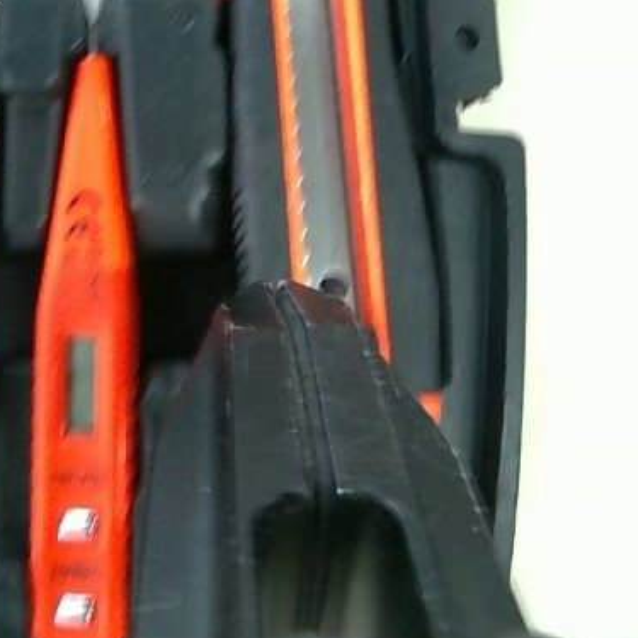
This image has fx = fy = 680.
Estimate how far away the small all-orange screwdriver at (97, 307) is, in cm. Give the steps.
Actual size ~ 1.7 cm
Edge pixels: (37, 306), (136, 308)
Size in pixels = sqrt((136 - 37)**2 + (308 - 306)**2) = 99 px
Depth = focal length * actual size / size in pixels = 680 * 1.7 / 99 = 11.7 cm
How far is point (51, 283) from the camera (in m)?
0.116
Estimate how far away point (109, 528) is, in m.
0.111
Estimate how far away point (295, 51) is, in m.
0.127
